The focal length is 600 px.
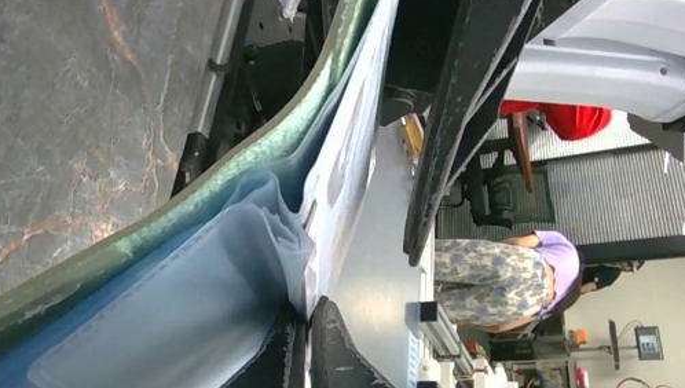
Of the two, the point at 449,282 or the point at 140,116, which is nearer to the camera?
the point at 140,116

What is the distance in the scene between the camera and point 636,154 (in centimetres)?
441.2

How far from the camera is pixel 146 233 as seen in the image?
108 mm

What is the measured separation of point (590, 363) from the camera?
4.594 meters

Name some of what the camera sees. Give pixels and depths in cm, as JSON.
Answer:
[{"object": "pale pocket", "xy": [164, 333], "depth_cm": 11.7}]

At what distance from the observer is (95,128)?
296 millimetres

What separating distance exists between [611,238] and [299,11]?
427.4 centimetres

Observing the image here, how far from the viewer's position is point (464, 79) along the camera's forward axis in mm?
161

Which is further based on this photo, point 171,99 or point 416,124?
point 416,124

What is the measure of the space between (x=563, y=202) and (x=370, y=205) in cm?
416.0

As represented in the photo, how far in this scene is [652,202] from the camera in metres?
4.297

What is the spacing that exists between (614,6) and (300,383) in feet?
0.973

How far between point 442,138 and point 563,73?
0.263 meters

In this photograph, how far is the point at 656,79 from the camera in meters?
0.402

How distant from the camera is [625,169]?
14.449 ft

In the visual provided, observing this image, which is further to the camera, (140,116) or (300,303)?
(140,116)

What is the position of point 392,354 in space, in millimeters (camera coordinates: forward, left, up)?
(679, -57, -186)

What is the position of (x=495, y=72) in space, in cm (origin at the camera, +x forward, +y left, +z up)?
(18.6, -4.6, 3.7)
